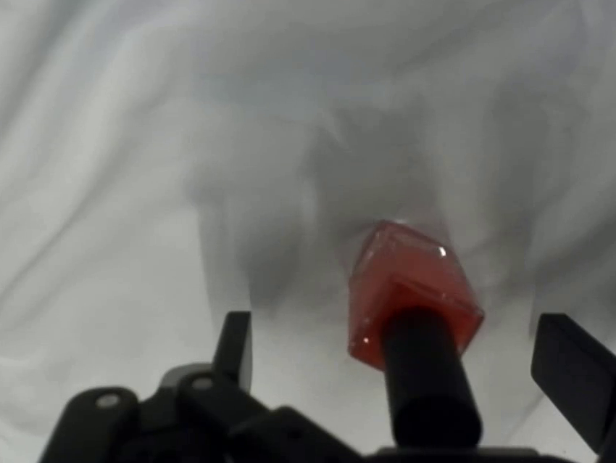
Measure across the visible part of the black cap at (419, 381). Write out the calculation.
Physical size ≈ 1.6 cm
Edge pixels: (386, 386), (465, 375)
Size in the image = √((465 − 386)² + (386 − 375)²) = 80 px
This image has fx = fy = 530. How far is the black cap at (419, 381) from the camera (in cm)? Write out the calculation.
Distance = focal length × physical size / size in the image = 530 × 1.6 / 80 = 10.6 cm
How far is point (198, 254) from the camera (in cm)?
17.7
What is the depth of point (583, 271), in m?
0.167
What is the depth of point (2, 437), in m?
0.217
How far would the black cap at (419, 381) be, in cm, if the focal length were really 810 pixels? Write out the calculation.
Distance = focal length × physical size / size in the image = 810 × 1.6 / 80 = 16.2 cm
